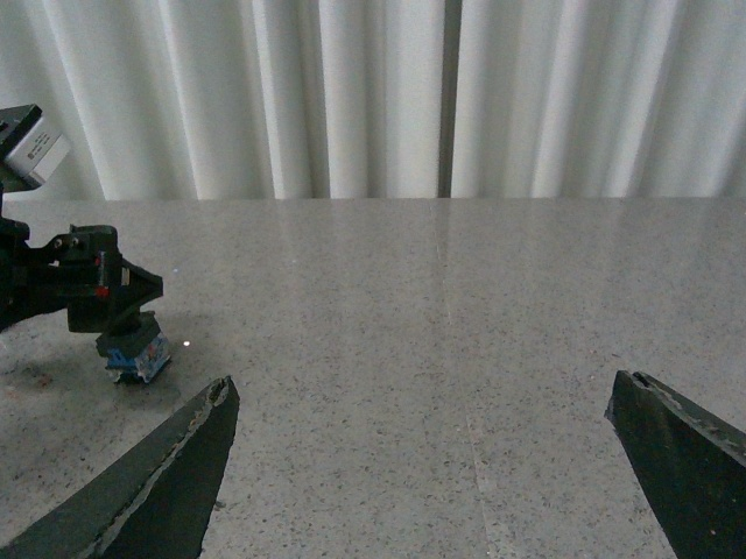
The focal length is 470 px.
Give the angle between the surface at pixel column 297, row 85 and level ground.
roughly 89 degrees
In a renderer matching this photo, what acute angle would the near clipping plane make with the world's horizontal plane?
roughly 60 degrees
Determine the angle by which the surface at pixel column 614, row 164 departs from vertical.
roughly 1 degree
